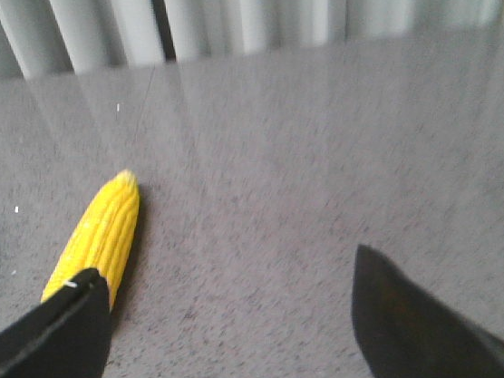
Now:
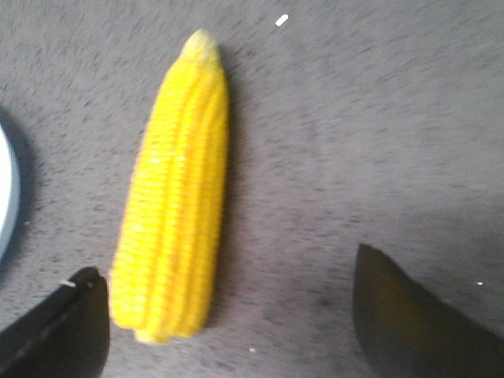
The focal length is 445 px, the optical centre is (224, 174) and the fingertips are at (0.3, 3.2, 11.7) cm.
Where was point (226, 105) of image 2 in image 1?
[138, 206]
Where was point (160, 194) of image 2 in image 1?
[87, 241]
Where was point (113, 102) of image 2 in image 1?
[60, 217]
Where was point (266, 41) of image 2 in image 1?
[169, 182]
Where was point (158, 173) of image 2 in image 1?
[87, 231]
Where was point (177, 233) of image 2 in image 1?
[94, 260]
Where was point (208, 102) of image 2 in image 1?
[126, 200]
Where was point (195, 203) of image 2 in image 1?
[109, 247]
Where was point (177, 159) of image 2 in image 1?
[100, 225]
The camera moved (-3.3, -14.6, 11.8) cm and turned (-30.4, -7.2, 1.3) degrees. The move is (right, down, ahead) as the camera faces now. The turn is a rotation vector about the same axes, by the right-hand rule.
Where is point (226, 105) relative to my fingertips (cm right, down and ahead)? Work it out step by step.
Match in image 1: (138, 206)
Lens distortion: small
Without the rotation = (138, 206) rotated by (30.4, 7.2, -1.3) degrees = (188, -43)
Shift in y = -43 - 105 = -148 px
Pixels from centre = -43 - 174 = -217 px
Depth = (focal length * move down - pixels from centre * move ahead) / shift = (445 * (-14.6) - (-217) * 11.8) / (-148) = (-6497 - (-2560.6)) / (-148) = -3936.4 / (-148) = 26.6 cm
Right of the camera = (x - centre x) * depth / focal length = (226 - 224) * 26.6 / 445 = 0.1 cm
Down from the camera = (y - centre y) * depth / focal length = (105 - 174) * 26.6 / 445 = -4.1 cm
From the fingertips = (right, down, depth) - fingertips = (0.1, -4.1, 26.6) - (0.3, 3.2, 11.7) = (-0.2, -7.3, 14.9) cm
Would closing now pinch that exact spot? no
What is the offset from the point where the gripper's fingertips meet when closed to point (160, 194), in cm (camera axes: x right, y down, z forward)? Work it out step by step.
Match in image 1: (87, 241)
Lens distortion: small
Without the rotation = (87, 241) rotated by (30.4, 7.2, -1.3) degrees = (140, 0)
Shift in y = 0 - 194 = -194 px
Pixels from centre = 0 - 174 = -174 px
Depth = (focal length * move down - pixels from centre * move ahead) / shift = (445 * (-14.6) - (-174) * 11.8) / (-194) = (-6497 - (-2053.2)) / (-194) = -4443.8 / (-194) = 22.9 cm
Right of the camera = (x - centre x) * depth / focal length = (160 - 224) * 22.9 / 445 = -3.3 cm
Down from the camera = (y - centre y) * depth / focal length = (194 - 174) * 22.9 / 445 = 1.0 cm
From the fingertips = (right, down, depth) - fingertips = (-3.3, 1.0, 22.9) - (0.3, 3.2, 11.7) = (-3.6, -2.2, 11.2) cm
Would closing now pinch that exact spot? no
